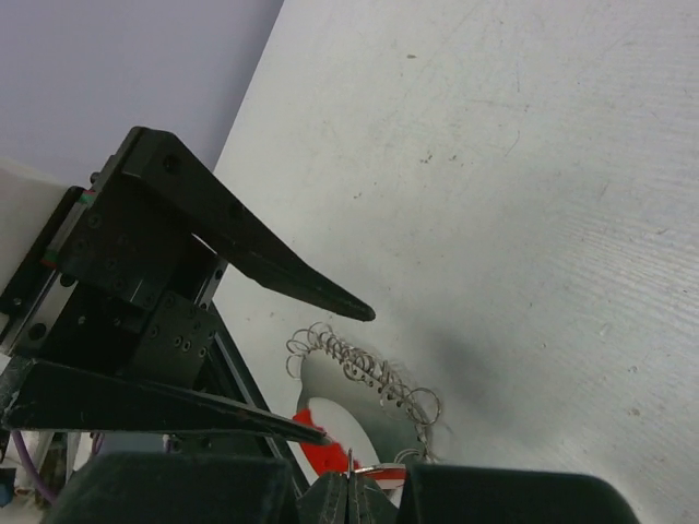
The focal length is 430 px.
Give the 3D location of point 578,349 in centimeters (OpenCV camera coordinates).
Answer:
(10.8, 4.2, 19.9)

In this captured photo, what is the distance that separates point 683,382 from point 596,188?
3.65 inches

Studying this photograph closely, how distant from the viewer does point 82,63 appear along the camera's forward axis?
58.4 cm

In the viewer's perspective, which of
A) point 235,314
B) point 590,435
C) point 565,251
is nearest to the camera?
point 590,435

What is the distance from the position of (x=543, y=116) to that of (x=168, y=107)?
1.875 ft

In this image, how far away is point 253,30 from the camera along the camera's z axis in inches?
24.70

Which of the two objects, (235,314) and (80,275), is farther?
(235,314)

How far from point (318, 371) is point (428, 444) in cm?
11.9

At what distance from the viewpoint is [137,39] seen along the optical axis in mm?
589

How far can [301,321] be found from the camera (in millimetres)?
385

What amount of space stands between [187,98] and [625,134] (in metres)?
0.61

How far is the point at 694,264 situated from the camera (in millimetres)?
171

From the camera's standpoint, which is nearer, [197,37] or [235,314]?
[235,314]

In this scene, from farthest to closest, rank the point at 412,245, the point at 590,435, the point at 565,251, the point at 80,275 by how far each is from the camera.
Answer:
1. the point at 412,245
2. the point at 565,251
3. the point at 590,435
4. the point at 80,275

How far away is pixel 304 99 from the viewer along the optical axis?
46.6cm

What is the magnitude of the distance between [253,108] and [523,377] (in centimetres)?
49.2

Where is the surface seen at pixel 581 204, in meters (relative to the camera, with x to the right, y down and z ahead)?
(0.116, -0.028, 0.211)

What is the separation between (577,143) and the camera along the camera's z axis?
0.22m

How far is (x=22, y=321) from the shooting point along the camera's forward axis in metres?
0.13

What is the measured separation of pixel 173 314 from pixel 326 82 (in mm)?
334

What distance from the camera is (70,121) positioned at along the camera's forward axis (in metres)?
0.61

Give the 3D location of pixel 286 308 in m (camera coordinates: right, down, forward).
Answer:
(-0.058, 0.045, 0.409)
